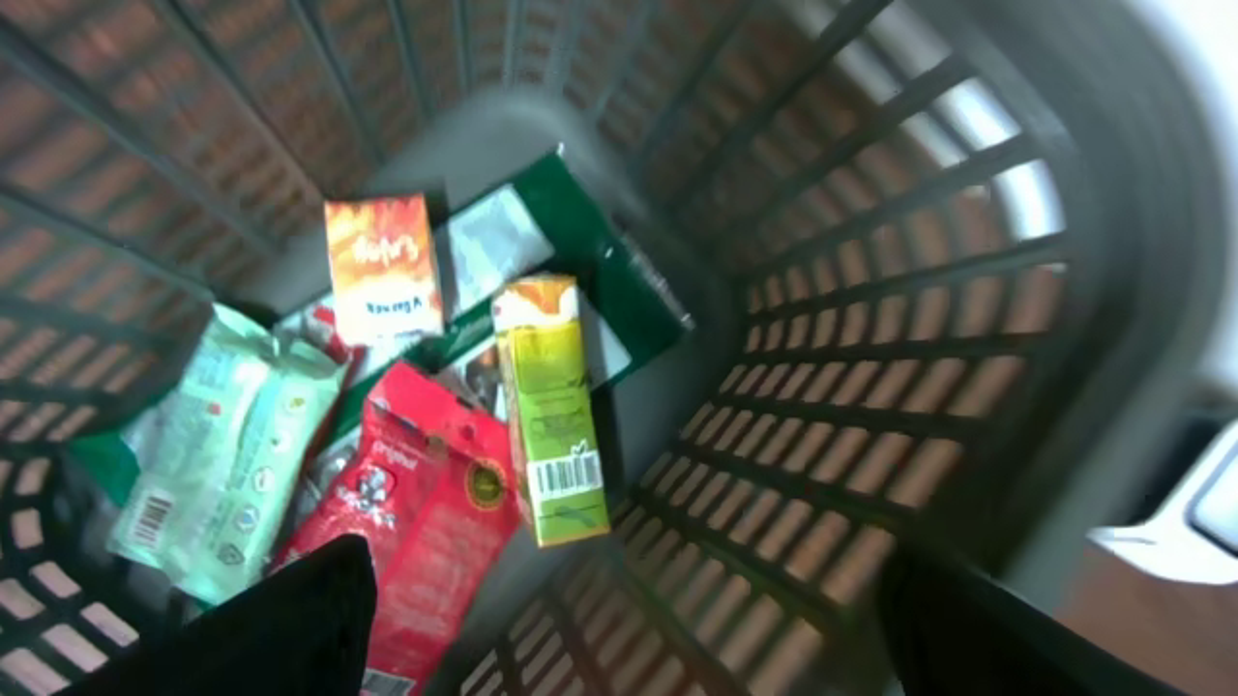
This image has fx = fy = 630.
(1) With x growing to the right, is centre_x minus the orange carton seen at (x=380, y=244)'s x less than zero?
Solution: No.
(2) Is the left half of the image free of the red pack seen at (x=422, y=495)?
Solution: No.
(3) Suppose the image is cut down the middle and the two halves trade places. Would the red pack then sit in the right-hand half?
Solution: Yes.
